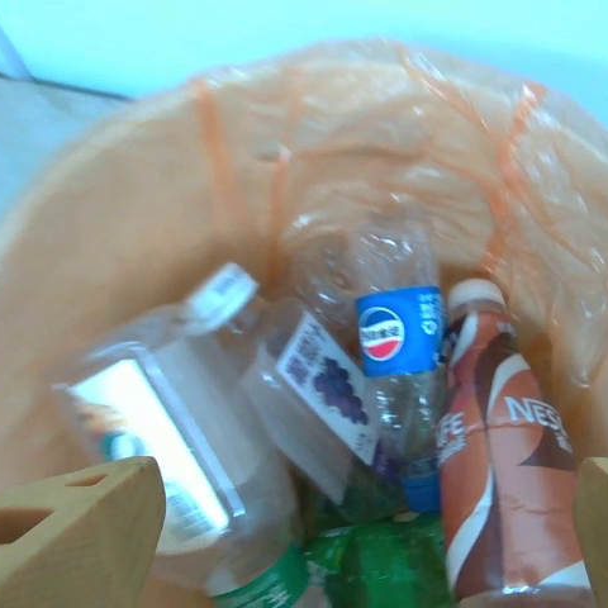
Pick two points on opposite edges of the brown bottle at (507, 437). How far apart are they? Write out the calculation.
True size: about 5.5 cm
Opposite edges: (437, 444), (566, 432)
Size in pixels = sqrt((566 - 437)^2 + (444 - 432)^2) = 130 px
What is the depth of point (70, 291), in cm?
19.7
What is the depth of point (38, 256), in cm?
17.6
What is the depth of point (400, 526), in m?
0.257
